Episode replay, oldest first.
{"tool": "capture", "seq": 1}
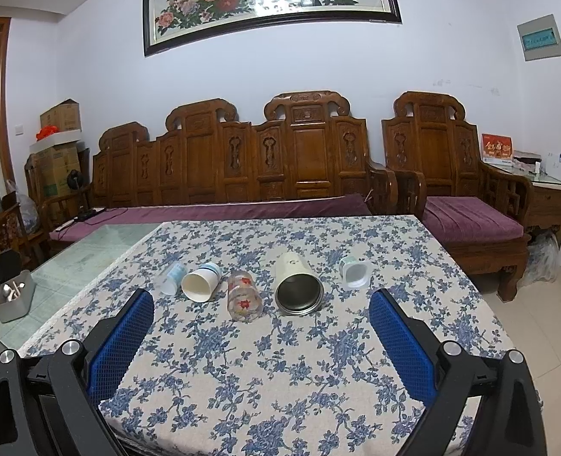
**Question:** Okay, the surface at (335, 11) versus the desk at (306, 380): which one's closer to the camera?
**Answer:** desk at (306, 380)

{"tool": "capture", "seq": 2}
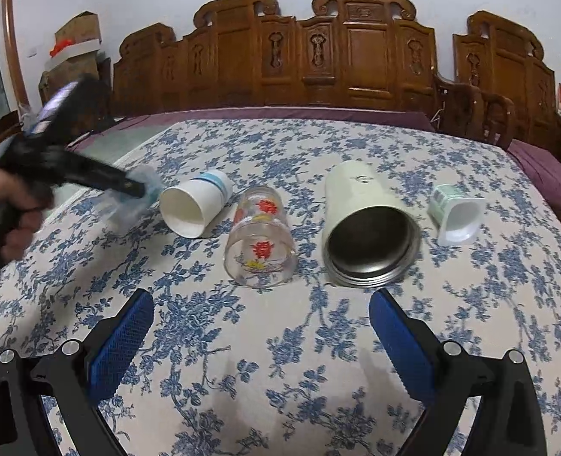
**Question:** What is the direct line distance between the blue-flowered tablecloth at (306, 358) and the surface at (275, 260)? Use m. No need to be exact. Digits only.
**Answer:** 0.1

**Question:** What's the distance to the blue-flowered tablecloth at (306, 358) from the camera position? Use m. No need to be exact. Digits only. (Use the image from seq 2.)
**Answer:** 0.2

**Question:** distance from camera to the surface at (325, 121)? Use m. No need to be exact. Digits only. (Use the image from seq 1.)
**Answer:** 1.5

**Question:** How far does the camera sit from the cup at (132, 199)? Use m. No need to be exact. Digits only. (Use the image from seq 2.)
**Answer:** 0.3

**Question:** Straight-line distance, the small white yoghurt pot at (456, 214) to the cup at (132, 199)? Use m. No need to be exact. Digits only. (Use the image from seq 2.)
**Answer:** 0.4

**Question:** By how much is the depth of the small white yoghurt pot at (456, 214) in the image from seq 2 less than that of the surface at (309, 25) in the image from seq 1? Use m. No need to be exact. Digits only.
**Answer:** 1.0

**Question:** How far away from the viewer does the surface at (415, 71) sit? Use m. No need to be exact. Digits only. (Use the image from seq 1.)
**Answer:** 1.3

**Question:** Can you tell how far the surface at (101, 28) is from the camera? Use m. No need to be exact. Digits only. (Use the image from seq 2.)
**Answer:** 1.3

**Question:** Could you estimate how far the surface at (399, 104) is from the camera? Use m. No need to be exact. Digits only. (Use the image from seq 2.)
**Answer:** 1.1

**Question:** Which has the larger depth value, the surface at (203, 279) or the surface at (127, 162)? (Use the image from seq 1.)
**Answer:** surface at (127, 162)

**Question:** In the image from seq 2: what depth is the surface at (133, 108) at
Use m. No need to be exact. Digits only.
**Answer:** 1.5

